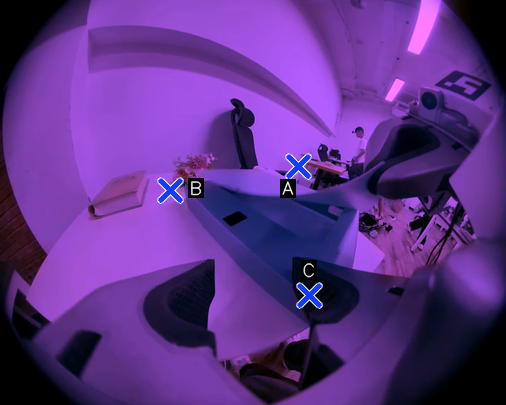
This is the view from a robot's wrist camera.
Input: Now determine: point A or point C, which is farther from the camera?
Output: Farther: point A
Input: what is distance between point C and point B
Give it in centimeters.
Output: Approximately 42.3cm.
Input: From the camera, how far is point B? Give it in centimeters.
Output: The depth is 34.2cm.
